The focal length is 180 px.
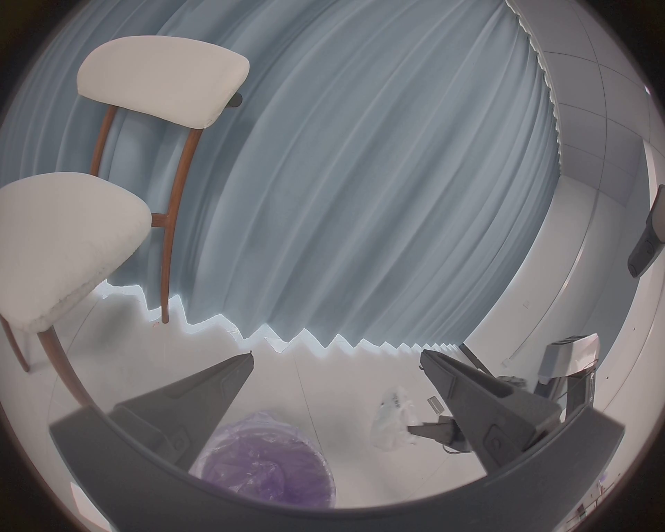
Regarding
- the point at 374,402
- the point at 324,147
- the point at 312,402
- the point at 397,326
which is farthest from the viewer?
the point at 397,326

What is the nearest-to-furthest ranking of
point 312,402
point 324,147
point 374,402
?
point 324,147
point 312,402
point 374,402

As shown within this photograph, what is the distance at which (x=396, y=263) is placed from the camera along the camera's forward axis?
0.797 meters

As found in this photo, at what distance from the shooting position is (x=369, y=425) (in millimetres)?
560

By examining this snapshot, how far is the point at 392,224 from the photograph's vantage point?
64.5cm

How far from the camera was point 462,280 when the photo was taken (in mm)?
1014

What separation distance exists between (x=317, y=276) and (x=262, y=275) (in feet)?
0.612

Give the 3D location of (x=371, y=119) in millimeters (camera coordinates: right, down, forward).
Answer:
(124, -462, 460)

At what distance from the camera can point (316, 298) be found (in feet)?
2.047

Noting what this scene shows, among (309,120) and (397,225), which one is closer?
(309,120)

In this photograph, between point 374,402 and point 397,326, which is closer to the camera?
point 374,402

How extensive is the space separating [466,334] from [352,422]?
1.931m

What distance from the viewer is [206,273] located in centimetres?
46.7

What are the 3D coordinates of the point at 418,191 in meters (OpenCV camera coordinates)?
(0.320, -0.275, 0.595)

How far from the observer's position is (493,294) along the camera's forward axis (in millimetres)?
1450

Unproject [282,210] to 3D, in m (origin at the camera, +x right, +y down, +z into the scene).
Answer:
(-0.139, -0.156, 0.476)

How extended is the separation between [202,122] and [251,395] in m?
0.711

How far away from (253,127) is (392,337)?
3.945 feet

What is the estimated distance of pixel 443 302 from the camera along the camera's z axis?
3.493 ft

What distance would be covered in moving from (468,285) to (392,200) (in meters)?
0.953

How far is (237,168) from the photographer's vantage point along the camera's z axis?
35.2cm

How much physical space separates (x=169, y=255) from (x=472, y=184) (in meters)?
1.145

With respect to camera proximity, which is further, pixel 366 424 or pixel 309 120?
pixel 366 424
